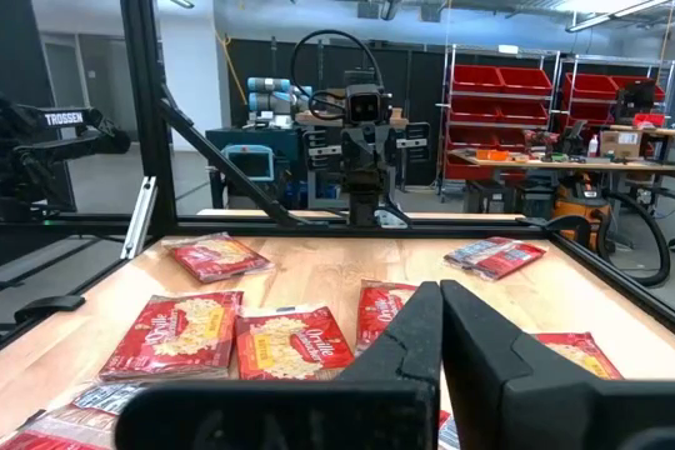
Getting the red packet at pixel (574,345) to the red popcorn bag at pixel (174,345) means moving it which way on screen, right or left?
[A] right
[B] left
[B] left
Quick one: down or up in the image to get the gripper clear of the red packet?
[A] up
[B] down
[A] up
